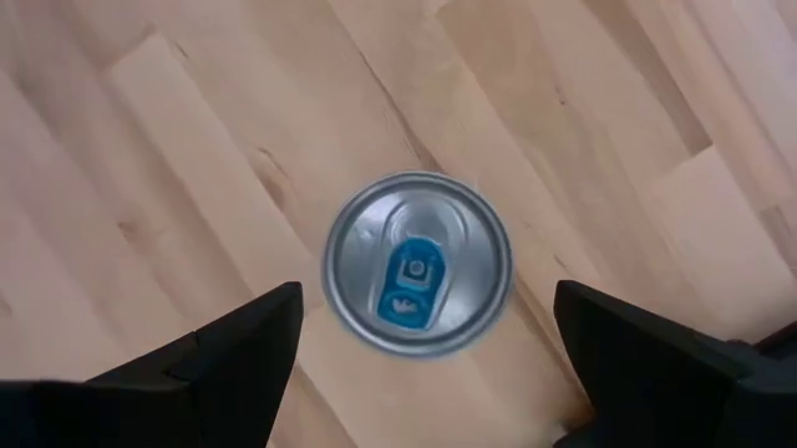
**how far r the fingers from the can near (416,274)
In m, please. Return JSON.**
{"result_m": 0.137}

